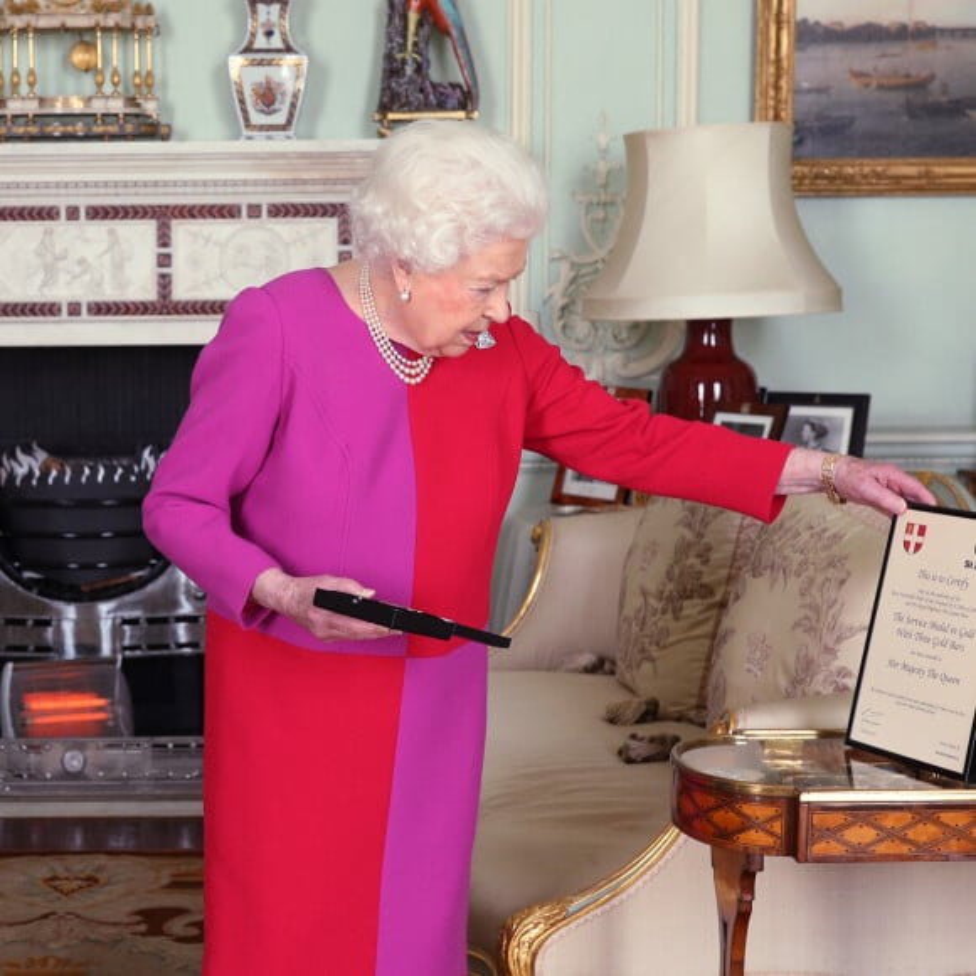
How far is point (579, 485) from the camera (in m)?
4.578
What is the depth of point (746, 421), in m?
3.957
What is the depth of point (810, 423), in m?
4.039
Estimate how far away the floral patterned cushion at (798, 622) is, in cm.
262.3
